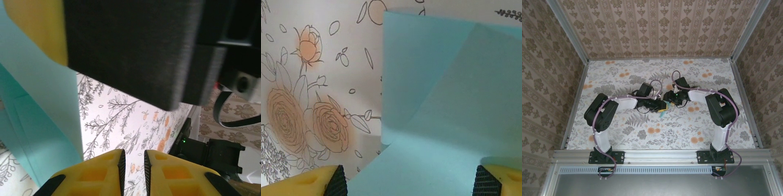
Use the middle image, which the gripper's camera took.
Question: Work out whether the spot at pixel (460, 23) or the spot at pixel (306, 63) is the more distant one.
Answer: the spot at pixel (306, 63)

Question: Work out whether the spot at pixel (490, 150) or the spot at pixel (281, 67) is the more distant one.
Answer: the spot at pixel (281, 67)

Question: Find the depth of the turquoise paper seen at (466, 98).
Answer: about 8.7 cm

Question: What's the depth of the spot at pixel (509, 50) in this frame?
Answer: about 7.4 cm

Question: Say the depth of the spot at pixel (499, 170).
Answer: about 8.3 cm

